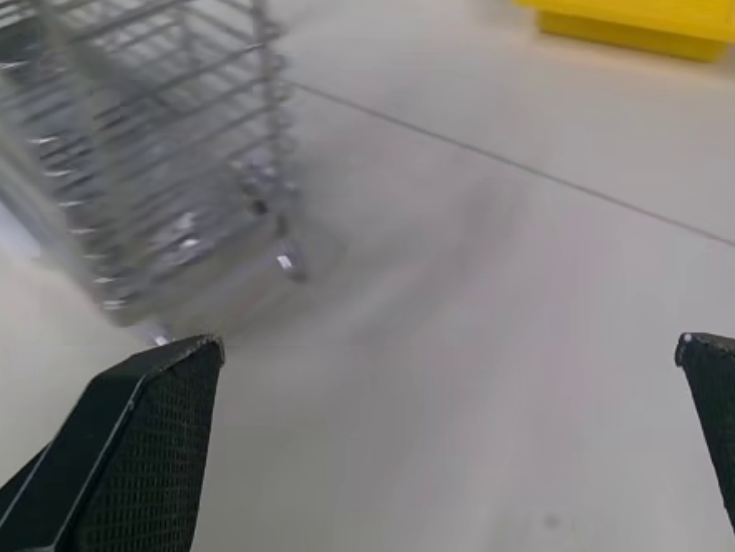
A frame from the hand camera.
Comparing point column 361, row 5 with point column 424, row 313, the object at greater depth is point column 361, row 5.
Comparing point column 313, row 263 with point column 369, row 120, the object at greater depth is point column 369, row 120.
Comparing point column 200, row 419 with point column 489, row 130, the object at greater depth is point column 489, row 130.
Point column 325, row 273 sits 25.2 centimeters from the camera.
